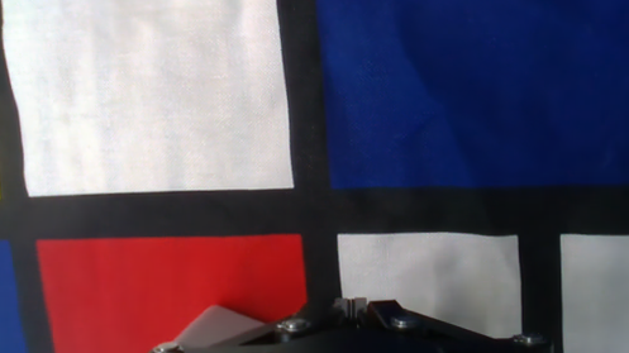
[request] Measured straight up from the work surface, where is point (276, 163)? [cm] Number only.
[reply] 0.0
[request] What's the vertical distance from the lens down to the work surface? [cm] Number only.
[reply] 29.5
